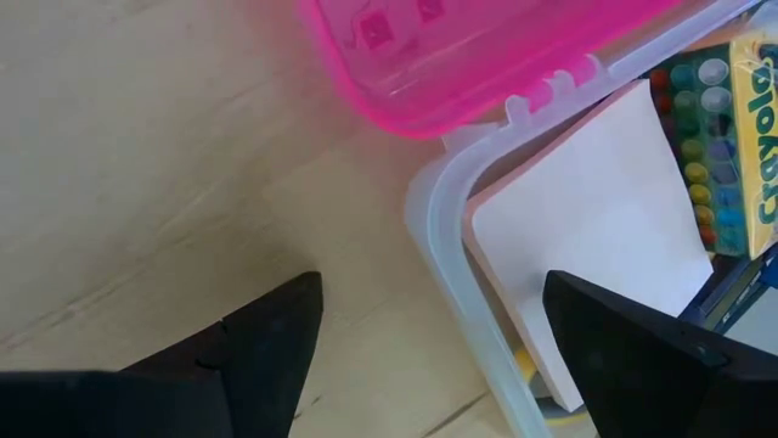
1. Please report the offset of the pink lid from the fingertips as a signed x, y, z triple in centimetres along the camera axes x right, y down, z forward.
(0.0, -6.4, -0.3)
